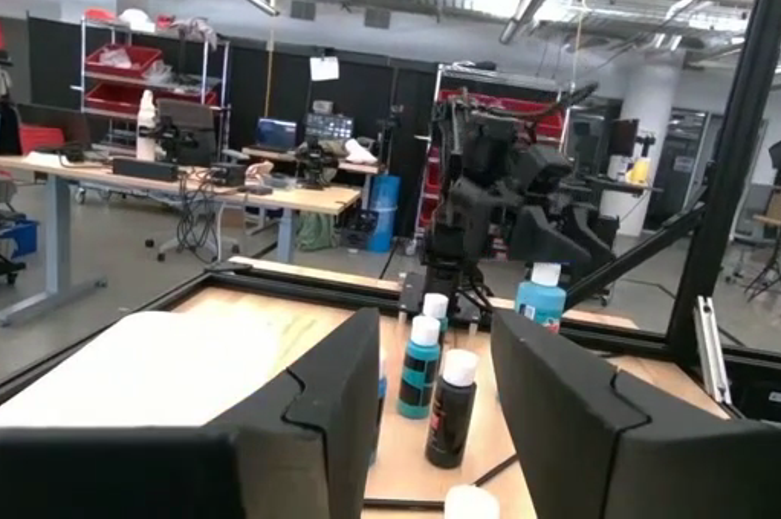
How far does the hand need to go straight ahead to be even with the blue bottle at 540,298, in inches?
About 13.9in along the axis.
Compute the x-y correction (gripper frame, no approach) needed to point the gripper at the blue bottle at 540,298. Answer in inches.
It's 5.3in to the right and 6.3in down.
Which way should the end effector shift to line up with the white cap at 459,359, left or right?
Should be right.
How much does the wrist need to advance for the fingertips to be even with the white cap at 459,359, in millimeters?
That'd be 262mm.
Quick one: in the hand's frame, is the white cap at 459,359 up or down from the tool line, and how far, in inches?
It's 6.8in down in the gripper's frame.
